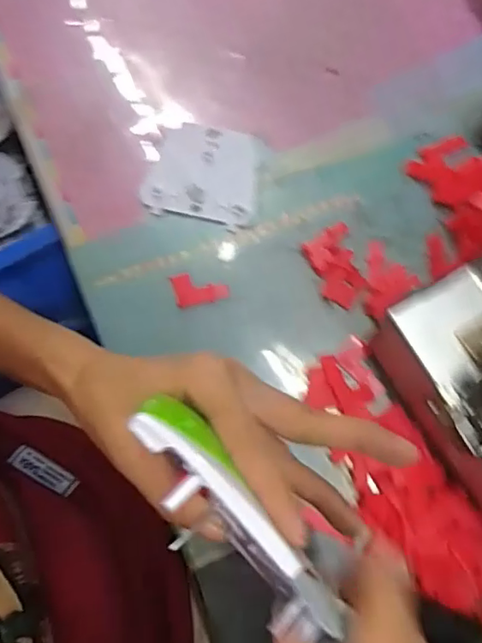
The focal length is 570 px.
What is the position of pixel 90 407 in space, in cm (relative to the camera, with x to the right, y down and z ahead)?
(-6.5, 3.7, 24.4)

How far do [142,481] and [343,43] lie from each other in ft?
1.197

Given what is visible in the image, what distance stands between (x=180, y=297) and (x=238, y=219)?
0.069 metres

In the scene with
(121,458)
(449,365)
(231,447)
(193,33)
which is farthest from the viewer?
(193,33)

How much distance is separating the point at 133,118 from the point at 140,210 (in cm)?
8.0

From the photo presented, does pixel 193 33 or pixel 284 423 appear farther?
pixel 193 33

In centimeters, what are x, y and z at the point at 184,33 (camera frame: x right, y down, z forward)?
(-4.5, -23.1, 45.0)

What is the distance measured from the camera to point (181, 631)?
0.459 meters

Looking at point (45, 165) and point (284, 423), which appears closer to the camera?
point (284, 423)

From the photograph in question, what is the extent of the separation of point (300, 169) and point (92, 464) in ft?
1.019

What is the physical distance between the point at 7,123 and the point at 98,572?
492mm

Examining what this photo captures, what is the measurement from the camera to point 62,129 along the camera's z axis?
0.435m

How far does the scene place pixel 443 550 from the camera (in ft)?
1.073

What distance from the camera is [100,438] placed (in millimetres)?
241

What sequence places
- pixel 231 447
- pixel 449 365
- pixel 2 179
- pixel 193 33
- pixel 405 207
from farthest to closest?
pixel 2 179 → pixel 193 33 → pixel 405 207 → pixel 449 365 → pixel 231 447

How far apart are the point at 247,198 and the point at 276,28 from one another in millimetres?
151

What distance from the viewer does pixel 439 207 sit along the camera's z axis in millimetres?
393

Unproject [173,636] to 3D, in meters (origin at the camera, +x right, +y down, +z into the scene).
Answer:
(-0.053, 0.248, 0.450)

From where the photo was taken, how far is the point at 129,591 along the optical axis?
0.449m

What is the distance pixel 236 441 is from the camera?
8.49 inches

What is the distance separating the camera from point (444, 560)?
0.325 meters

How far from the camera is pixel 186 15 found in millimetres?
452

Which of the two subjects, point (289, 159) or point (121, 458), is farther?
point (289, 159)
